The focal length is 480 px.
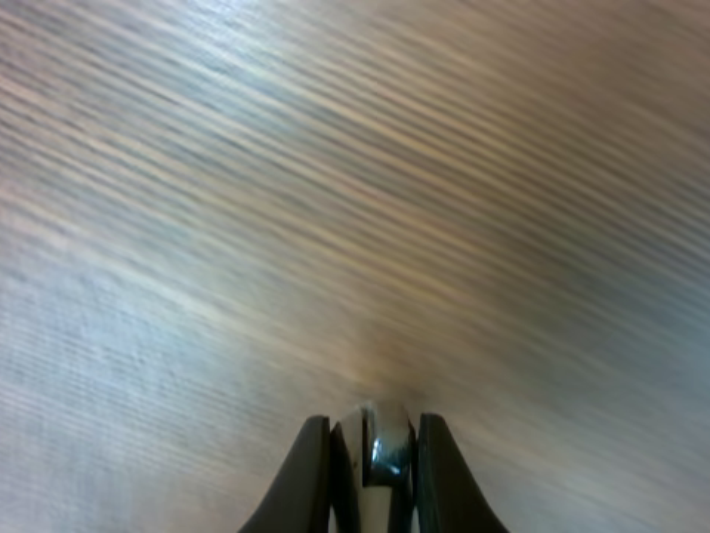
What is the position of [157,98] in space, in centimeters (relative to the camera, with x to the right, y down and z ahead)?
(-3.9, -3.4, 9.7)

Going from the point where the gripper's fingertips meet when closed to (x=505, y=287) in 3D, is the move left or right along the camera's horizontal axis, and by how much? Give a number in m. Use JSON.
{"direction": "right", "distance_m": 0.028}

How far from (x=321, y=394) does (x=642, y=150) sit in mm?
86

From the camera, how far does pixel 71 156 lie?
10.3 centimetres

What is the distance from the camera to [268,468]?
0.396 feet

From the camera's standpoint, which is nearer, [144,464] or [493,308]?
[493,308]

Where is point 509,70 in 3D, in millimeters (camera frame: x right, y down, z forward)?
(29, -37, 89)

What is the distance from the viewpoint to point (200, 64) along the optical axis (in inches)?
3.73

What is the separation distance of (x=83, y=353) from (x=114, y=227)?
3.3 centimetres

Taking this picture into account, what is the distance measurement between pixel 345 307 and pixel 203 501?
0.067m

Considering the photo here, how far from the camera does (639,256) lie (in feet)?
0.317

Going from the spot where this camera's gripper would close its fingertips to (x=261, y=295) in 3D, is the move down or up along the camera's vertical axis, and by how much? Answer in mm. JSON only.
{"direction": "up", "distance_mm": 28}

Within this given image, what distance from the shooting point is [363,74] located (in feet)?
0.302

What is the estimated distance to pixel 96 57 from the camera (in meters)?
0.096

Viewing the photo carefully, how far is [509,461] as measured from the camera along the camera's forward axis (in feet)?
0.372

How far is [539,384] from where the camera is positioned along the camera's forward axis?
4.21 inches

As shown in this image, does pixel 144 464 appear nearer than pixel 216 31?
No

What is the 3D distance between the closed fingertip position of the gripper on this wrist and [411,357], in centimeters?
2.1

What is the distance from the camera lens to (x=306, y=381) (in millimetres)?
112

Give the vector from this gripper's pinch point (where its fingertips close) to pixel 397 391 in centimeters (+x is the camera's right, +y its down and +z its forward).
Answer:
(0.6, -0.5, 1.6)

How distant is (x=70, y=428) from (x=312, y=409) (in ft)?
0.204

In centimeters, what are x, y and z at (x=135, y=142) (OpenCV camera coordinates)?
(-4.5, -2.5, 10.0)

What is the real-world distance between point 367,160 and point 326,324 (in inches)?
1.46

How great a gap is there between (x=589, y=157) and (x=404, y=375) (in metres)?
0.060
